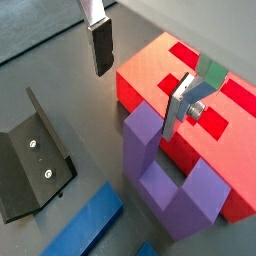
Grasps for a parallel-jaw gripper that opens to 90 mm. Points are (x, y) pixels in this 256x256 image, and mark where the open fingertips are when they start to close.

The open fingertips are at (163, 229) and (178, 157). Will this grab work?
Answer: Yes

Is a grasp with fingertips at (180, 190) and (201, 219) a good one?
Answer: No

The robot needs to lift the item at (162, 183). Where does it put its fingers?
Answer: [[153, 218], [190, 150]]

